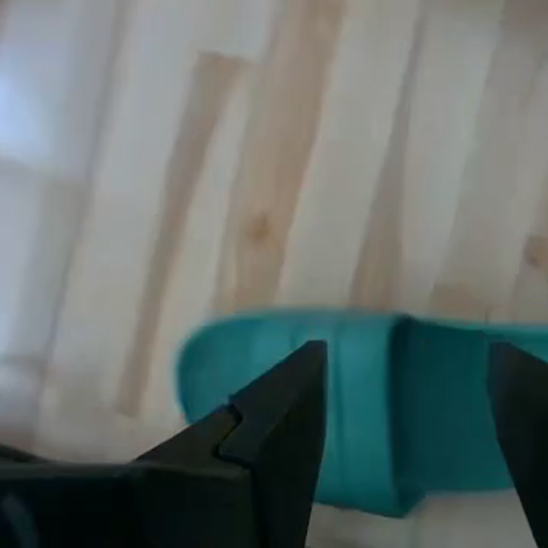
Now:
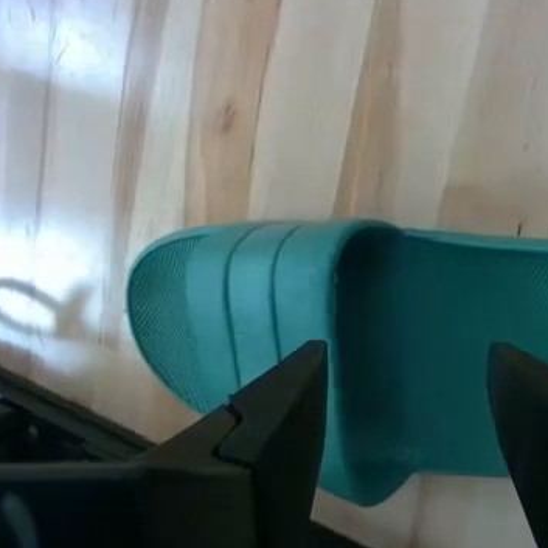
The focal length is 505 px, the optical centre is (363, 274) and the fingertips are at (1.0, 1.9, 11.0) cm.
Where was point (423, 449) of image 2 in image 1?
[433, 472]
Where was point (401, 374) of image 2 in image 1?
[417, 420]
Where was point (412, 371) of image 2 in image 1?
[425, 418]
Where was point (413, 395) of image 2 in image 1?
[426, 434]
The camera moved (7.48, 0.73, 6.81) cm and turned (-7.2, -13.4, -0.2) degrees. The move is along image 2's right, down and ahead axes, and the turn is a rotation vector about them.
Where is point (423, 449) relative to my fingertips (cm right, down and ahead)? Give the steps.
Match in image 1: (433, 472)
Lens distortion: small
Without the rotation = (433, 472) rotated by (7.2, 13.4, 0.2) degrees = (554, 412)
Disparity in x = 554 − 423 = 131 px
Pixels from centre = 554 − 363 = 191 px
Depth = (focal length × move right − pixels from centre × move ahead) ÷ disparity = (505 × 7.48 − 191 × 6.81) ÷ 131 = (3777.4 − 1300.71) ÷ 131 = 2476.69 ÷ 131 = 18.9 cm
Right of the camera = (x − centre x) × depth ÷ focal length = (423 − 363) × 18.9 ÷ 505 = 2.2 cm
Down from the camera = (y − centre y) × depth ÷ focal length = (449 − 274) × 18.9 ÷ 505 = 6.5 cm
From the fingertips = (right, down, depth) − fingertips = (2.2, 6.5, 18.9) − (1.0, 1.9, 11.0) = (1.2, 4.6, 7.9) cm
Is that point where the fingertips would close? no
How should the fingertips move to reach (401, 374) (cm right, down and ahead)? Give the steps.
Match in image 1: (417, 420)
Lens distortion: small
Without the rotation = (417, 420) rotated by (7.2, 13.4, 0.2) degrees = (538, 359)
Disparity in x = 538 − 401 = 137 px
Pixels from centre = 538 − 363 = 175 px
Depth = (focal length × move right − pixels from centre × move ahead) ÷ disparity = (505 × 7.48 − 175 × 6.81) ÷ 137 = (3777.4 − 1191.75) ÷ 137 = 2585.65 ÷ 137 = 18.9 cm
Right of the camera = (x − centre x) × depth ÷ focal length = (401 − 363) × 18.9 ÷ 505 = 1.4 cm
Down from the camera = (y − centre y) × depth ÷ focal length = (374 − 274) × 18.9 ÷ 505 = 3.7 cm
From the fingertips = (right, down, depth) − fingertips = (1.4, 3.7, 18.9) − (1.0, 1.9, 11.0) = (0.4, 1.8, 7.9) cm
Is that point where the fingertips would close? no
